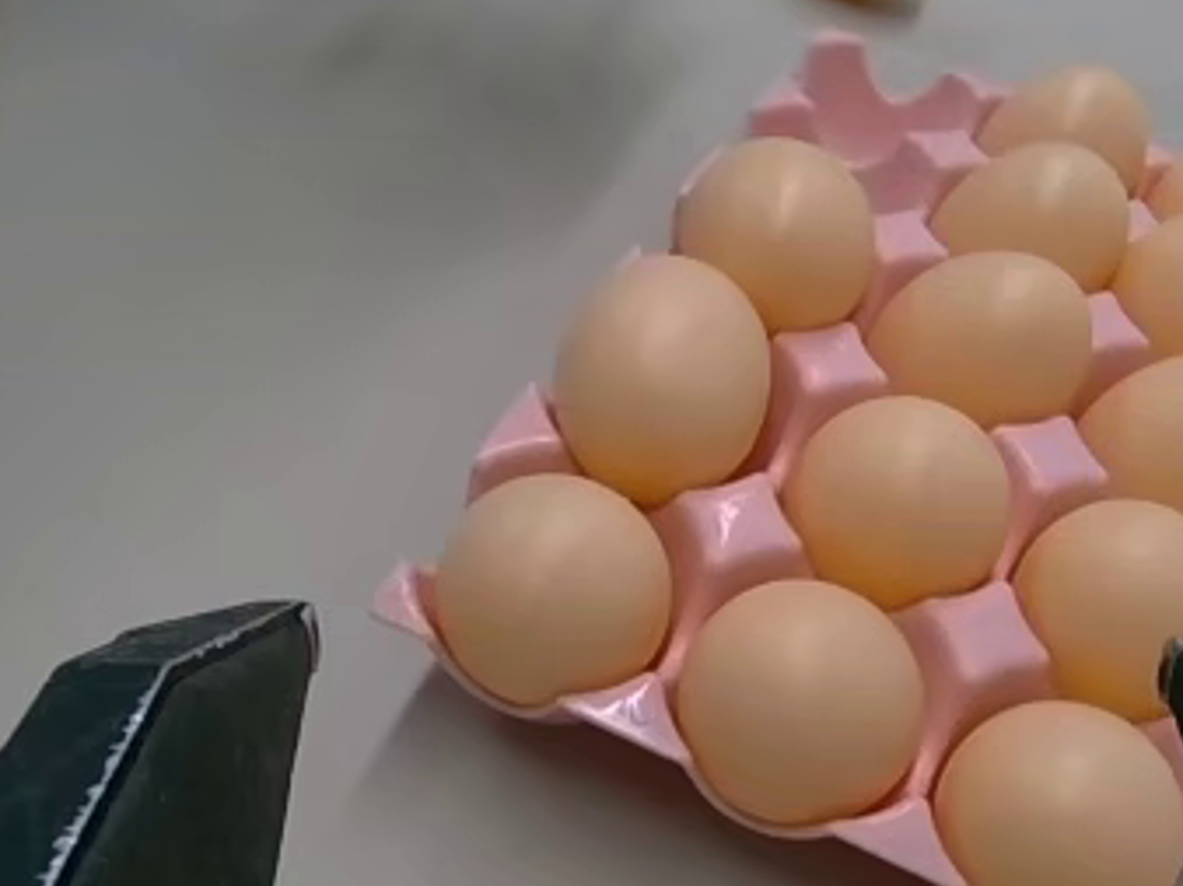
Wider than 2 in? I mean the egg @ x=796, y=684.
no
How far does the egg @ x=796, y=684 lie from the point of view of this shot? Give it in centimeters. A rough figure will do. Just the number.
21
